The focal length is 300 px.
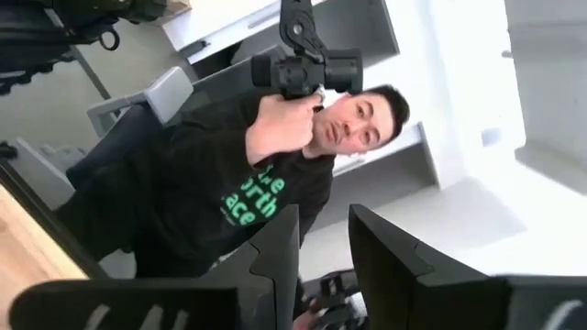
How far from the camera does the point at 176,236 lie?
2.385ft

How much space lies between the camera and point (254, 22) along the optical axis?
2424 millimetres

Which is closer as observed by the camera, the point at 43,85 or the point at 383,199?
the point at 43,85

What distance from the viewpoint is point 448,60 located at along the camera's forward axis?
2.410 m

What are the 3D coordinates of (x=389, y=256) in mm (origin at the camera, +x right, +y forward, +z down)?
(21, 70, 21)

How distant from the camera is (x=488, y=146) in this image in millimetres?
2792

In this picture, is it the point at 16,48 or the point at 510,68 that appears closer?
the point at 16,48

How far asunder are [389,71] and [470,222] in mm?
1574

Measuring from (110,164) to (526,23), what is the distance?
8.681ft

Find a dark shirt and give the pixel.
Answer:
[211,183]

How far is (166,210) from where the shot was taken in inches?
27.92

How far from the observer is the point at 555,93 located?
2.125 m

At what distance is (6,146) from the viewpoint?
868 mm

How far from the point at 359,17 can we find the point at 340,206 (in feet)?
7.037

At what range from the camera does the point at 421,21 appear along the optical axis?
2.283 metres

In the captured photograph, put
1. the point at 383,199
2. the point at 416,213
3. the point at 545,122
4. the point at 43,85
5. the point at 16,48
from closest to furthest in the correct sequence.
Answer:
the point at 16,48
the point at 43,85
the point at 545,122
the point at 416,213
the point at 383,199

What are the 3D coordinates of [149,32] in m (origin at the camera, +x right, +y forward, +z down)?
(-1.067, 2.103, -0.954)

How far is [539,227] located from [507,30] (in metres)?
1.603
